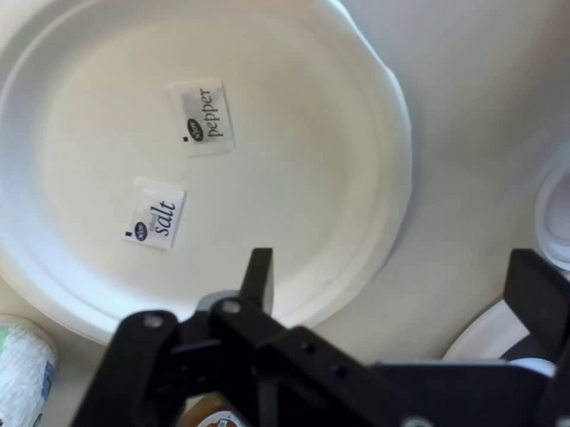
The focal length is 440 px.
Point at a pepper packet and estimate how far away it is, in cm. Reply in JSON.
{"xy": [202, 117], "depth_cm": 22.4}
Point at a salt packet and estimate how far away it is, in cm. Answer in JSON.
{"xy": [158, 218], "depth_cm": 24.4}
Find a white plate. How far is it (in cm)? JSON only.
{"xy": [292, 178], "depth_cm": 24.6}
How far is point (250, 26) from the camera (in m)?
0.208
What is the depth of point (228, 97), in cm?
22.2
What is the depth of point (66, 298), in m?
0.240
